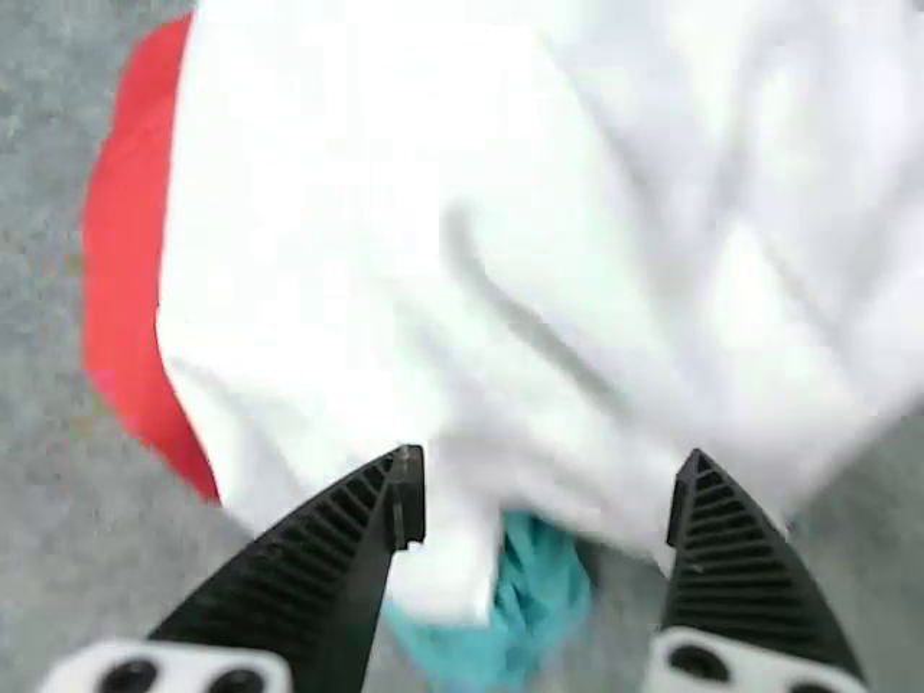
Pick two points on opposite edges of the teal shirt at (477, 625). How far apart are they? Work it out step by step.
Actual size ≈ 5.4 cm
Edge pixels: (422, 668), (577, 550)
Size in the image = √((577 - 422)² + (668 - 550)²) = 195 px
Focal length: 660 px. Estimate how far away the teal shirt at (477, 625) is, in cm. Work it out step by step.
Depth = focal length · actual size / size in the image = 660 · 5.4 / 195 = 18.3 cm
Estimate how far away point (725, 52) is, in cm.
18.6
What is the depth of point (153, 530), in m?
0.201
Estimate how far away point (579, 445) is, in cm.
18.3
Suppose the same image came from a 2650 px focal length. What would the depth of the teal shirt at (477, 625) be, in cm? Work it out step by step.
Depth = focal length · actual size / size in the image = 2650 · 5.4 / 195 = 73.4 cm
